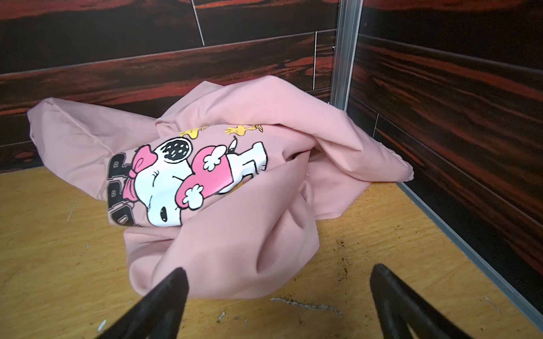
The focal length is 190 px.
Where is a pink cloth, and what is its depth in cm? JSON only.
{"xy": [244, 243], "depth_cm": 13.4}
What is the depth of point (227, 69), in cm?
39.9
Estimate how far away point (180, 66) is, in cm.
37.6
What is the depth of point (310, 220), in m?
0.18
